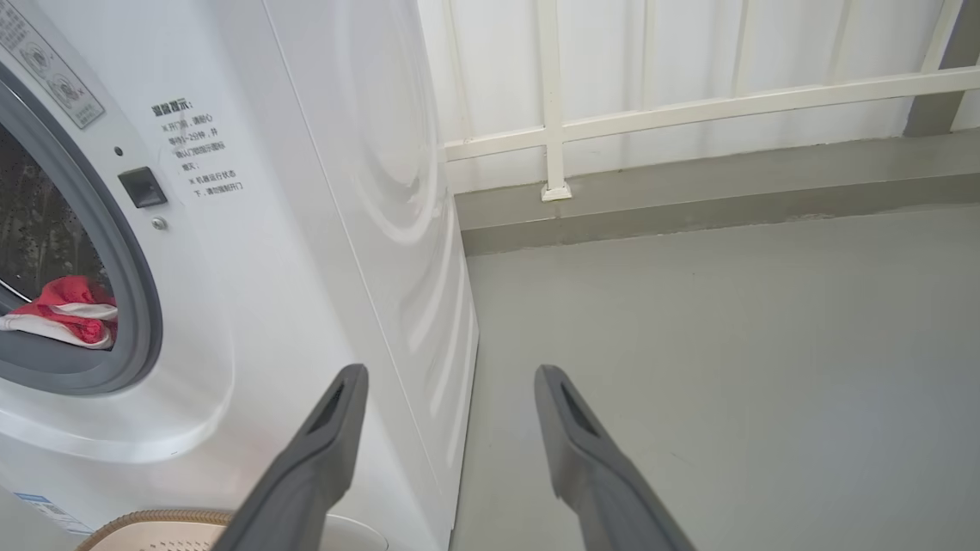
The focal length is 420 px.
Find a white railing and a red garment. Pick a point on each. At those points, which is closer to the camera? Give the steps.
White railing: at (817, 100), depth ≈ 80.7 cm
Red garment: at (69, 315), depth ≈ 41.1 cm
Comparison: 41.1 < 80.7
Closer: red garment
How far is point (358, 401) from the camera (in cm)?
9.4
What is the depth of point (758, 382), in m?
0.561
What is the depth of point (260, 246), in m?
0.232
